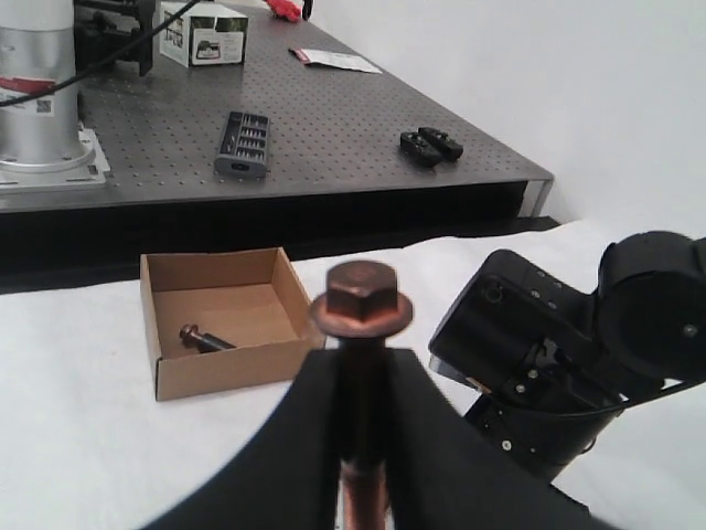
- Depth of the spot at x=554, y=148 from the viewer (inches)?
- 39.0 inches
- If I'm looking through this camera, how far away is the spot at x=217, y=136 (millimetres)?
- 819 millimetres
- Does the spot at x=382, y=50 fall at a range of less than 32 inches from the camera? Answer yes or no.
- no
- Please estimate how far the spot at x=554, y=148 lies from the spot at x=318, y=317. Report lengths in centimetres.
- 98.2 centimetres
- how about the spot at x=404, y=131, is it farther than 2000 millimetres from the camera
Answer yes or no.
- no
